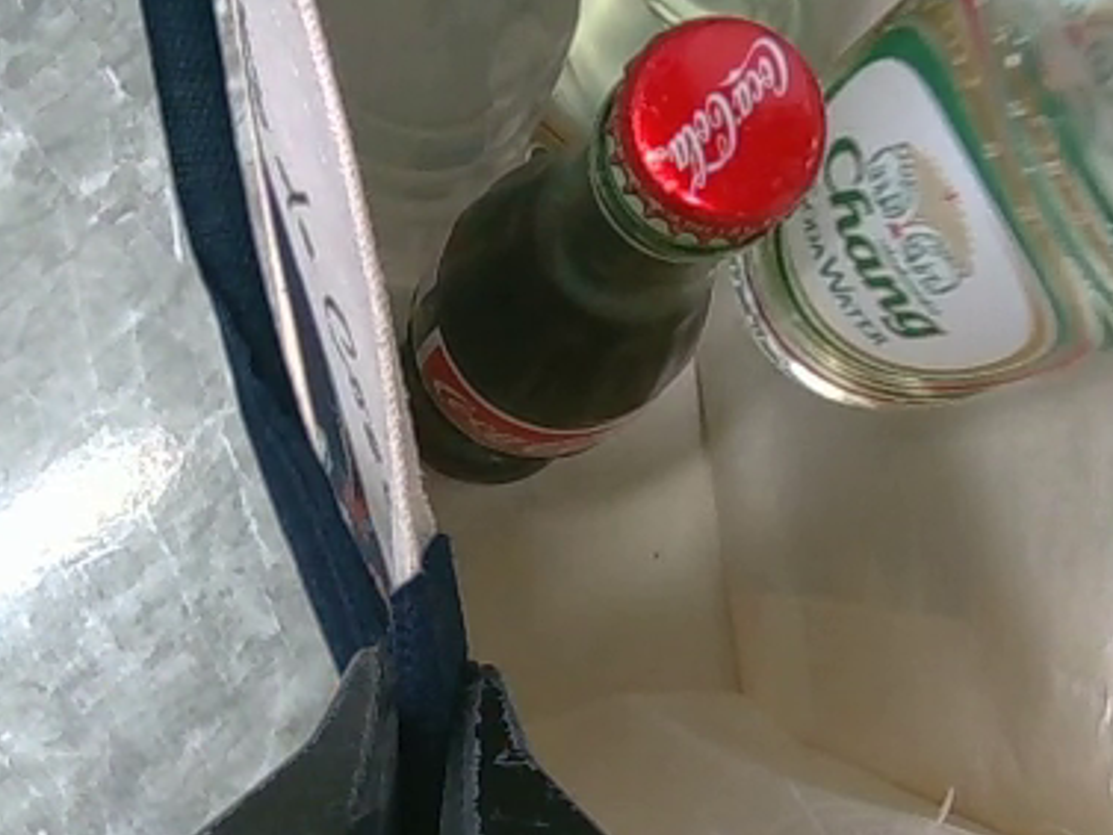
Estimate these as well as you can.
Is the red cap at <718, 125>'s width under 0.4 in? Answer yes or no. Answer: No
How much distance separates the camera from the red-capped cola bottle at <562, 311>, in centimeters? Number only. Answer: 19.7
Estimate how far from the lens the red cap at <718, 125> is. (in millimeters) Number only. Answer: 140
